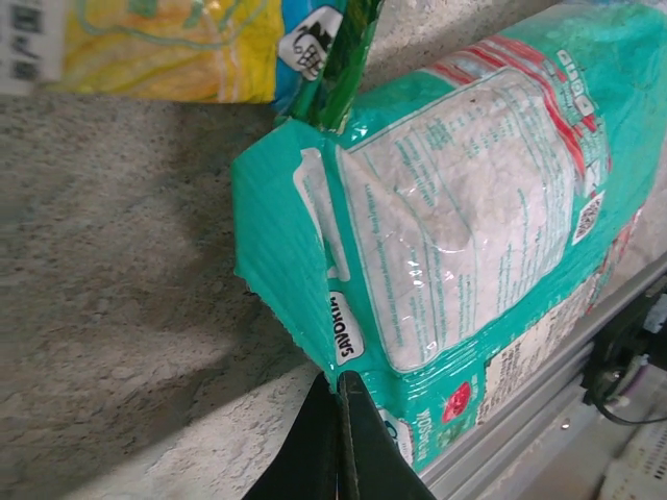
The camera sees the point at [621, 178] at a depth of 11.4 cm.
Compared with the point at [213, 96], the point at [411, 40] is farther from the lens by 2.6 cm.
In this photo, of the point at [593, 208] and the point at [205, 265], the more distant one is the point at [593, 208].
